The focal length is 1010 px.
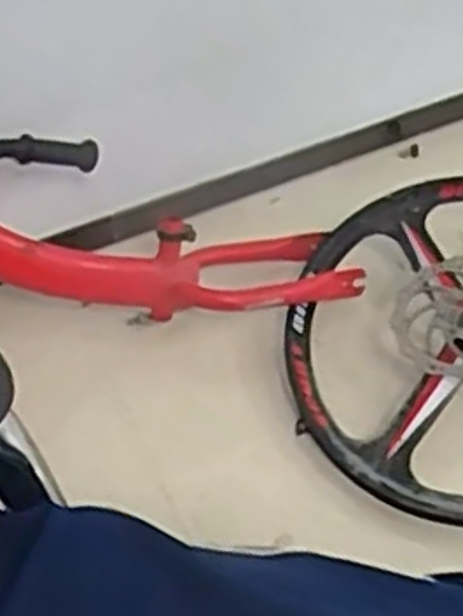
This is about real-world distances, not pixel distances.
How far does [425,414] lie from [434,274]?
17.0 centimetres

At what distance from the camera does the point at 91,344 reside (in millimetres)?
1202

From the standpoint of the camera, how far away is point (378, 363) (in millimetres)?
1214

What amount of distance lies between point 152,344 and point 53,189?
0.733 feet

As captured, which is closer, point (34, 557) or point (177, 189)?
point (34, 557)

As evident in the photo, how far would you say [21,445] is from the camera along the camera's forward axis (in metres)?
0.479

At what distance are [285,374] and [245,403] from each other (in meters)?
0.058

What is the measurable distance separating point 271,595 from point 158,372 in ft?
2.420

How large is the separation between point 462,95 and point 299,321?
477 mm

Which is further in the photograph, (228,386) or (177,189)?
(177,189)

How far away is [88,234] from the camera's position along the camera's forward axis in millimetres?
1312

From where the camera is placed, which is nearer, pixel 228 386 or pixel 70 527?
pixel 70 527

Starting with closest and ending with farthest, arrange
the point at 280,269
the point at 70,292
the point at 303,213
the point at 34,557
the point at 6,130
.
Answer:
1. the point at 34,557
2. the point at 6,130
3. the point at 70,292
4. the point at 280,269
5. the point at 303,213

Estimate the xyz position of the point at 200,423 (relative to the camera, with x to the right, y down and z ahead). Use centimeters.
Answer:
(-3.6, 13.1, 116.1)

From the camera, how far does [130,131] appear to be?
3.575ft

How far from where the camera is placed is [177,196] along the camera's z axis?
51.27 inches

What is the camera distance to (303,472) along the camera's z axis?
1120 millimetres

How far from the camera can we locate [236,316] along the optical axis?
3.878 feet

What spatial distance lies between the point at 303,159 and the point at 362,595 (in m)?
0.940

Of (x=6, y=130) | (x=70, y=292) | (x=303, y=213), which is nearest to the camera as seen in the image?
(x=6, y=130)

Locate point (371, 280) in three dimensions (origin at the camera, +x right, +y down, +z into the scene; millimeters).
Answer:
(180, -36, 1297)

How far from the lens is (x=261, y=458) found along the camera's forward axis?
1134mm

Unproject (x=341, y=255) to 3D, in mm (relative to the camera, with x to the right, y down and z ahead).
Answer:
(131, -63, 1202)
